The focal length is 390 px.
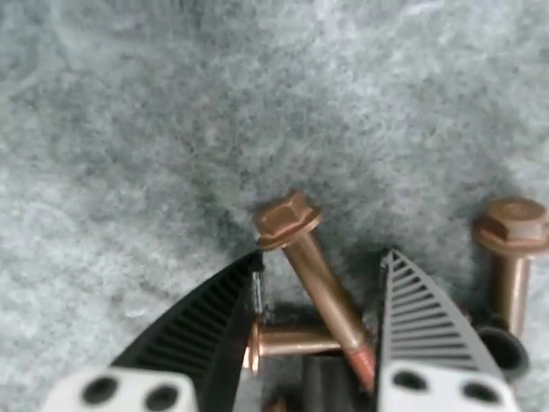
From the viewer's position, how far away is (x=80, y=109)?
10.8cm

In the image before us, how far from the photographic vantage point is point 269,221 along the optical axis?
11.9 centimetres

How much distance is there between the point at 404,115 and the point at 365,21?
0.090 ft

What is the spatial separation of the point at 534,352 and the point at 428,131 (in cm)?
10.0

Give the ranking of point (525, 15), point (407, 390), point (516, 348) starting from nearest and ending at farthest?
1. point (407, 390)
2. point (525, 15)
3. point (516, 348)

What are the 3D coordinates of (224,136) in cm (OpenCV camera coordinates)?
(-1.5, -2.0, 11.2)

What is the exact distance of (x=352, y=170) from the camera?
0.381 ft

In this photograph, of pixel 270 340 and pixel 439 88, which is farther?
pixel 270 340

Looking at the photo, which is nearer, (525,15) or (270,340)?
(525,15)

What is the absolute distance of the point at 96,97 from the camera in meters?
0.107

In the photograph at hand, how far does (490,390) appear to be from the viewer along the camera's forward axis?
7.0cm

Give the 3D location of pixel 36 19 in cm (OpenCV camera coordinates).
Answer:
(-6.1, -4.8, 9.8)

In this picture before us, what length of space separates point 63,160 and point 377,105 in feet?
0.302

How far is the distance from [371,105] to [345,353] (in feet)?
0.258

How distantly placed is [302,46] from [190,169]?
4.7 cm

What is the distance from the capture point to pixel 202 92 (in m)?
0.107

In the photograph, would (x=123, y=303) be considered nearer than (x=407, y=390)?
No

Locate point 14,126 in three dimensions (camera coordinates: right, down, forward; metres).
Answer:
(-0.074, -0.023, 0.110)

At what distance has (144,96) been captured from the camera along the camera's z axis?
107 millimetres

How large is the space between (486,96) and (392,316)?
6.7cm

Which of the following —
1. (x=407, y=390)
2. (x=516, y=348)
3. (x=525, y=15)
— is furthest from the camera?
(x=516, y=348)

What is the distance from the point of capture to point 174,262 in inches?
5.02

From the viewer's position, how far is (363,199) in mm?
120
